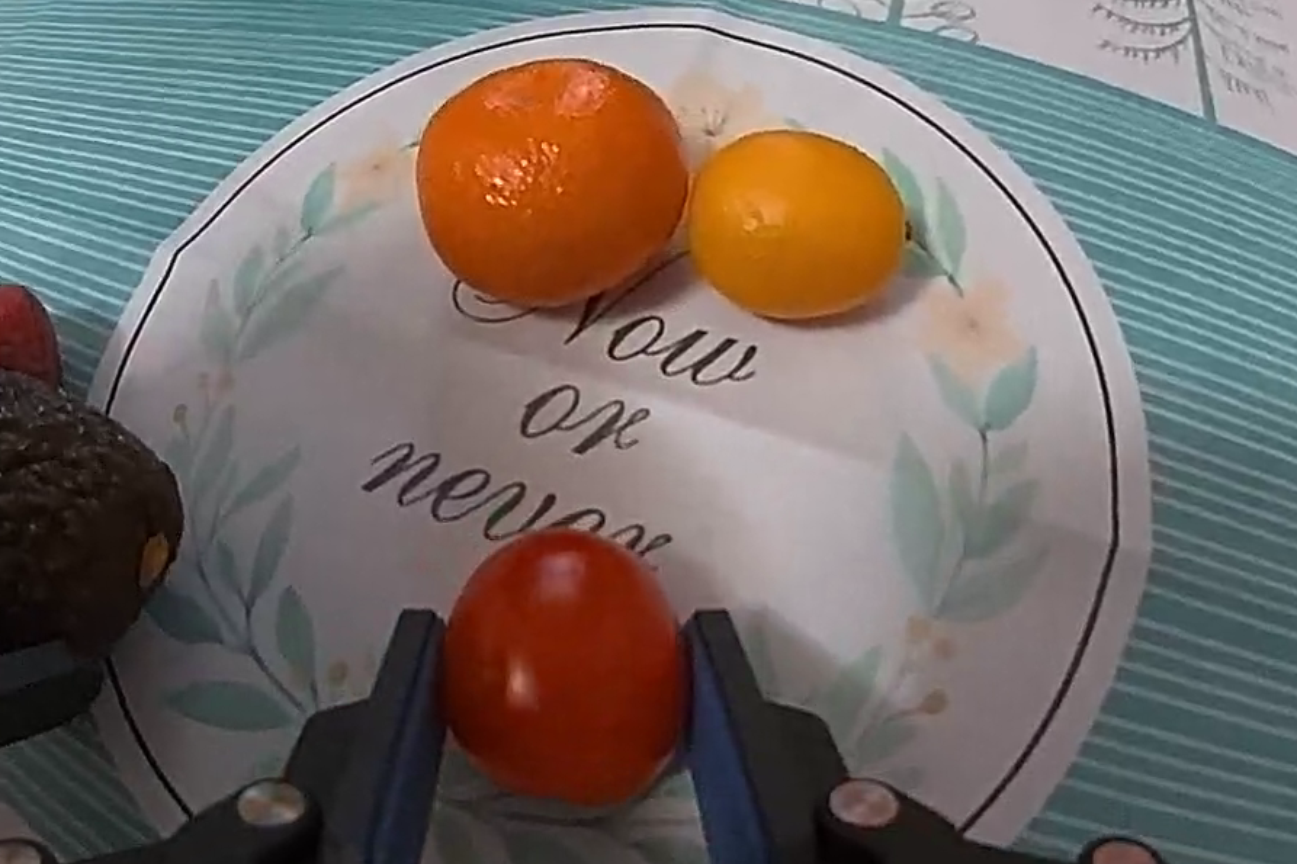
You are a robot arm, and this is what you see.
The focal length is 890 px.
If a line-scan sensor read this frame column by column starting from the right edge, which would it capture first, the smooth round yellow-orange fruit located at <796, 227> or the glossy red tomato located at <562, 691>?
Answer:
the smooth round yellow-orange fruit
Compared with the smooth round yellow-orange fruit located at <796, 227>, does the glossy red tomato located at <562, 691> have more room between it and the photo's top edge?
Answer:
yes
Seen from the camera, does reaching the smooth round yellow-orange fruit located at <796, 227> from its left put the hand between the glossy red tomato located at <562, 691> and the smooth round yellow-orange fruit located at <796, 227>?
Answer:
yes
